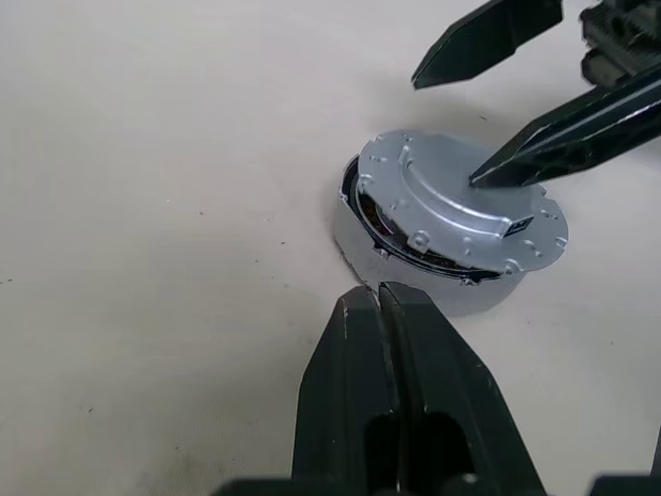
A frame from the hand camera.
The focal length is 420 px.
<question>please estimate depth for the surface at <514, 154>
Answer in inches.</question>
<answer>5.9</answer>
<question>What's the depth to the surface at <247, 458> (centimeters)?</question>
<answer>12.3</answer>
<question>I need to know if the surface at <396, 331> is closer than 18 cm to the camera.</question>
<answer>yes</answer>
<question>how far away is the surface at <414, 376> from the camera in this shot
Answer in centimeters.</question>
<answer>6.3</answer>
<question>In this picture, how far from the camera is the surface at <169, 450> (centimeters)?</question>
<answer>12.1</answer>
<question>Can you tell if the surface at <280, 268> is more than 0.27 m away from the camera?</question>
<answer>no</answer>
